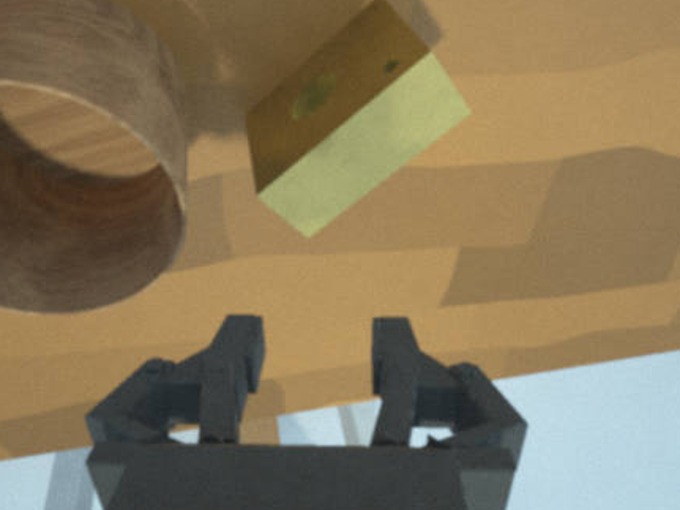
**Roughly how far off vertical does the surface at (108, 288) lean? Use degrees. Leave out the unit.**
0

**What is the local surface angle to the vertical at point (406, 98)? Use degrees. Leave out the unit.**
90

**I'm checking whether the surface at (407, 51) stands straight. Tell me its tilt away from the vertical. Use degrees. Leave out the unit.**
0

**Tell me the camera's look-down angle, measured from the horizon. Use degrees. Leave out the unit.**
47

